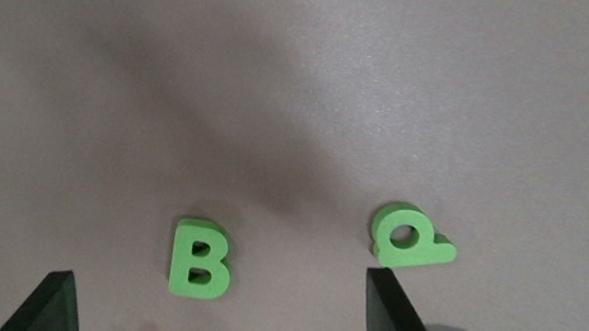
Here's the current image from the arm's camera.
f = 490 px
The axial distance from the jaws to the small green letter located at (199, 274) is four centimetres.
